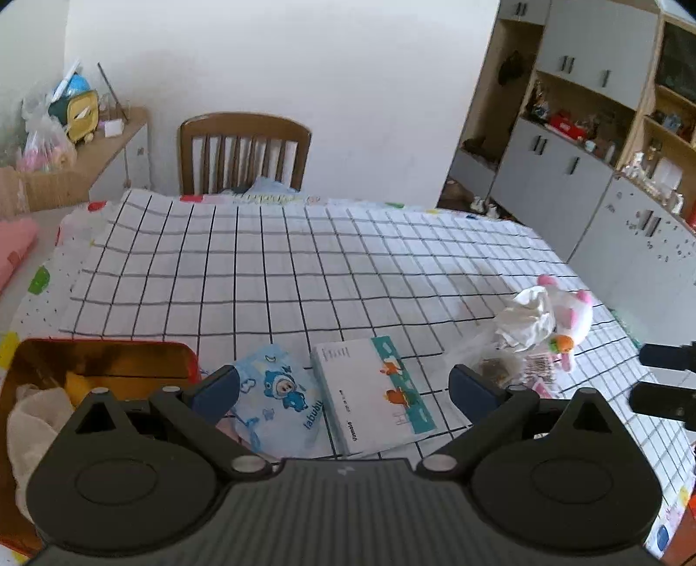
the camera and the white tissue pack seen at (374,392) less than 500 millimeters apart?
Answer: yes
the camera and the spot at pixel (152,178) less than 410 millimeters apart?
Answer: no
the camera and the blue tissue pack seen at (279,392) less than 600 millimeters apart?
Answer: yes
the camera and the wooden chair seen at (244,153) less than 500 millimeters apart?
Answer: no
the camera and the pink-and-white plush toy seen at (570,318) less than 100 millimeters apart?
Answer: no
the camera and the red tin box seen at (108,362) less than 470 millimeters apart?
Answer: yes
